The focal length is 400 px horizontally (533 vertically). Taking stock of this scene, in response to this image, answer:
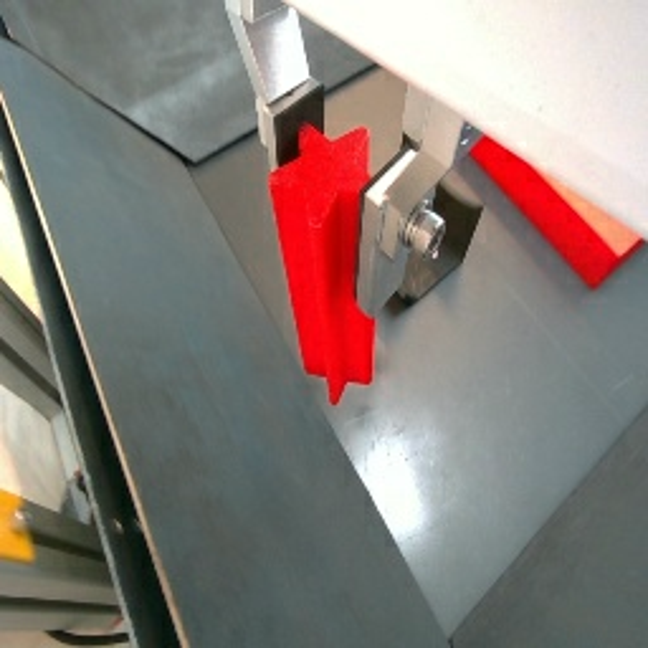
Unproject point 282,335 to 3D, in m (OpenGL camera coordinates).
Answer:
(-0.038, -0.010, -0.439)

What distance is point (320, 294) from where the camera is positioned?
13.7 centimetres

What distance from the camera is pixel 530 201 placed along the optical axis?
49.0 centimetres

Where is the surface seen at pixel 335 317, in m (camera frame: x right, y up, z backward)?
(0.007, 0.002, -0.151)

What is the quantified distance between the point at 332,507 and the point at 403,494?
86mm

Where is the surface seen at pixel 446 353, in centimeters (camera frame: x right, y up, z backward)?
(14.2, -2.4, -43.0)

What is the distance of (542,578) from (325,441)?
0.198m

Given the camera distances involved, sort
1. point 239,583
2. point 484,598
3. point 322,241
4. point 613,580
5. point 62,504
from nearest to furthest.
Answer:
point 322,241 < point 239,583 < point 613,580 < point 484,598 < point 62,504

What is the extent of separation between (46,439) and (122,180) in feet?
0.683

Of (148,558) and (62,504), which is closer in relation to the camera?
(148,558)

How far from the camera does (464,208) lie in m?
0.430

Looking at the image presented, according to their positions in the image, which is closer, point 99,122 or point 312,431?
point 312,431

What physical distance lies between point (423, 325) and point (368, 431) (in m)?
0.115

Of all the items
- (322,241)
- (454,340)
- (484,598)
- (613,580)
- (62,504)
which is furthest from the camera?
(454,340)

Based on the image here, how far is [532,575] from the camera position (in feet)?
1.070

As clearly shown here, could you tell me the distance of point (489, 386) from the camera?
414mm

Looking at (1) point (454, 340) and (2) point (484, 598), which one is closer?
(2) point (484, 598)

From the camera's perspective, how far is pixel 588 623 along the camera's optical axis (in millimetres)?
282

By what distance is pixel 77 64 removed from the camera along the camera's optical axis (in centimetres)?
47.4

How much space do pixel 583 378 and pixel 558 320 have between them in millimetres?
55

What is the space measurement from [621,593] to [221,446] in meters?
0.303

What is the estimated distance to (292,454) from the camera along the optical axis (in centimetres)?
32.9

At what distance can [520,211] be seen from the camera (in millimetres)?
506
